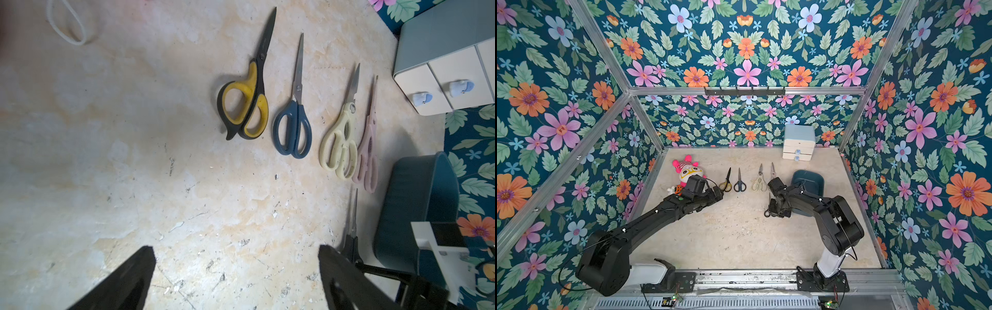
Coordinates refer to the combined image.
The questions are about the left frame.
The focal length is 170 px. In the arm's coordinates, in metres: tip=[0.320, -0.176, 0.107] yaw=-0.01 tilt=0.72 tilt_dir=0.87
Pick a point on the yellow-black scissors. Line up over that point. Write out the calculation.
Yellow-black scissors: at (249, 104)
Going straight down, the gripper lands at: (195, 214)
Gap right in the image ≈ 0.055 m
Gap up in the image ≈ 0.111 m
Image right, in the arm's axes = (cos(yaw), sin(yaw)) = (cos(-0.01), sin(-0.01)) = (1.000, -0.010)
Image up, in the arm's axes = (-sin(yaw), cos(yaw)) = (0.010, 1.000)
Move = gap right × image right + gap up × image up = 0.055 × (1.000, -0.010) + 0.111 × (0.010, 1.000) = (0.056, 0.110) m
Target = tip + move = (0.320, -0.176) + (0.056, 0.110) = (0.376, -0.066) m
Distance to move = √(0.056² + 0.110²) = 0.123 m
Lined up to begin with (within 0.02 m)? 0.123 ≥ 0.02, so no
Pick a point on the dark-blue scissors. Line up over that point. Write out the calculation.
Dark-blue scissors: at (293, 131)
Going straight down, the gripper lands at: (195, 214)
Gap right in the image ≈ 0.123 m
Gap up in the image ≈ 0.089 m
Image right, in the arm's axes = (cos(yaw), sin(yaw)) = (cos(-0.01), sin(-0.01)) = (1.000, -0.010)
Image up, in the arm's axes = (-sin(yaw), cos(yaw)) = (0.010, 1.000)
Move = gap right × image right + gap up × image up = 0.123 × (1.000, -0.010) + 0.089 × (0.010, 1.000) = (0.124, 0.088) m
Target = tip + move = (0.320, -0.176) + (0.124, 0.088) = (0.444, -0.088) m
Distance to move = √(0.124² + 0.088²) = 0.152 m
Lined up to begin with (within 0.02 m)? 0.152 ≥ 0.02, so no
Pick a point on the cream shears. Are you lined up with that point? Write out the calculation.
Cream shears: at (340, 145)
Going straight down, the gripper lands at: (195, 214)
Gap right in the image ≈ 0.221 m
Gap up in the image ≈ 0.077 m
Image right, in the arm's axes = (cos(yaw), sin(yaw)) = (cos(-0.01), sin(-0.01)) = (1.000, -0.010)
Image up, in the arm's axes = (-sin(yaw), cos(yaw)) = (0.010, 1.000)
Move = gap right × image right + gap up × image up = 0.221 × (1.000, -0.010) + 0.077 × (0.010, 1.000) = (0.222, 0.075) m
Target = tip + move = (0.320, -0.176) + (0.222, 0.075) = (0.542, -0.101) m
Distance to move = √(0.222² + 0.075²) = 0.234 m
Lined up (within 0.02 m)? 0.234 ≥ 0.02, so no
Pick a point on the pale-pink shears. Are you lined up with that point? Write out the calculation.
Pale-pink shears: at (368, 150)
Going straight down, the gripper lands at: (195, 214)
Gap right in the image ≈ 0.323 m
Gap up in the image ≈ 0.075 m
Image right, in the arm's axes = (cos(yaw), sin(yaw)) = (cos(-0.01), sin(-0.01)) = (1.000, -0.010)
Image up, in the arm's axes = (-sin(yaw), cos(yaw)) = (0.010, 1.000)
Move = gap right × image right + gap up × image up = 0.323 × (1.000, -0.010) + 0.075 × (0.010, 1.000) = (0.324, 0.072) m
Target = tip + move = (0.320, -0.176) + (0.324, 0.072) = (0.644, -0.104) m
Distance to move = √(0.324² + 0.072²) = 0.332 m
Lined up (within 0.02 m)? 0.332 ≥ 0.02, so no
